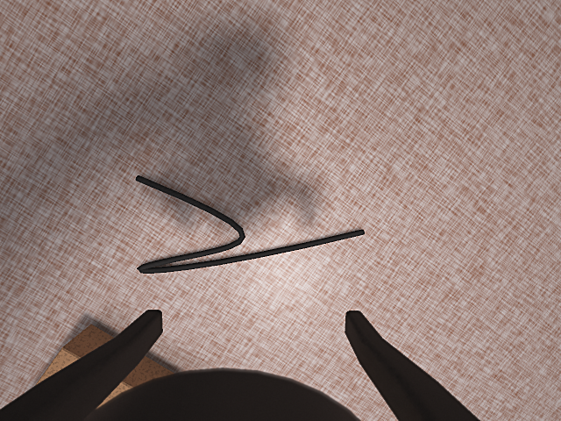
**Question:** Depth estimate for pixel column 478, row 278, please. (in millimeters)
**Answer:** 223 mm

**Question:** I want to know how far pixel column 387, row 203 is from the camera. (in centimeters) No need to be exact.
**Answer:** 21 cm

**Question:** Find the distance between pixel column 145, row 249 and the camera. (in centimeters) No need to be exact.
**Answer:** 20 cm

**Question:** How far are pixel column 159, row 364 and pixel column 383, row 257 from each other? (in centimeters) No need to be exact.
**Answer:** 23 cm

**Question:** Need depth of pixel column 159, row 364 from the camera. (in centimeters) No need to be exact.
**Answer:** 21 cm

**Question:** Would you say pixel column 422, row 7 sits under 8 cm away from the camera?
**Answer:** no

